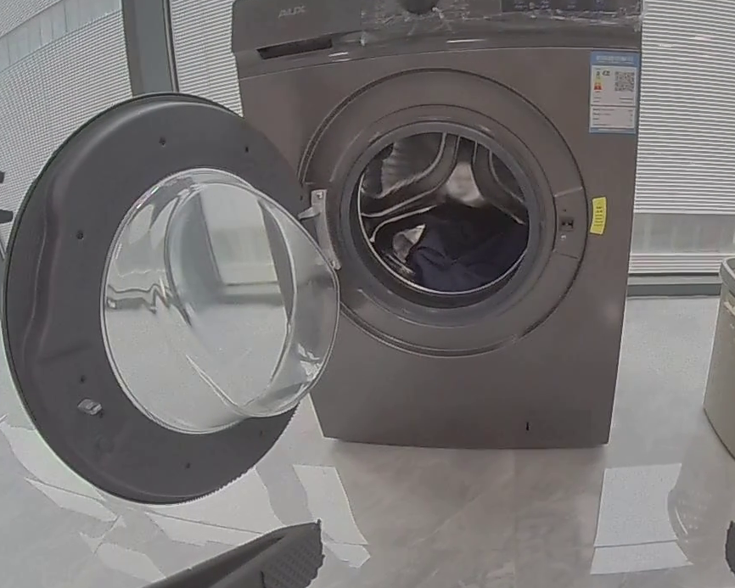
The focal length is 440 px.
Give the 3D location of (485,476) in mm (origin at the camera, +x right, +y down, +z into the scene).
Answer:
(208, 346, 771)

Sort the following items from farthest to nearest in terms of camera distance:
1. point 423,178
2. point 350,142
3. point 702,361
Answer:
point 702,361 → point 423,178 → point 350,142

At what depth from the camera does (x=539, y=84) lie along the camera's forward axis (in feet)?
1.700

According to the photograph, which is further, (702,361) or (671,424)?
(702,361)

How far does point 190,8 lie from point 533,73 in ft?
4.558

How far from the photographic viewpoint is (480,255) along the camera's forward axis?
81.4 centimetres

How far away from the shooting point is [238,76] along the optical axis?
655 millimetres

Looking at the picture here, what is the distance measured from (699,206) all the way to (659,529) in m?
1.110

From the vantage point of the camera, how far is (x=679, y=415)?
2.501ft

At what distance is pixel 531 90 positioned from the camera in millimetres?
525

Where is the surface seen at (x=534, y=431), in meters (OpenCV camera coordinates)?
(0.304, 0.263, 0.767)

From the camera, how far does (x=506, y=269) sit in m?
0.803

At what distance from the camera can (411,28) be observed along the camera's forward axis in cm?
53.8

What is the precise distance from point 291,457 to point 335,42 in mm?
778

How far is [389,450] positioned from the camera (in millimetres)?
890

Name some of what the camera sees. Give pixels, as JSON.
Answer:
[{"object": "machine", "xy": [460, 201]}]

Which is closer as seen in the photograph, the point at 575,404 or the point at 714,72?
the point at 575,404

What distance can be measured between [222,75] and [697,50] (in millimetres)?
1517
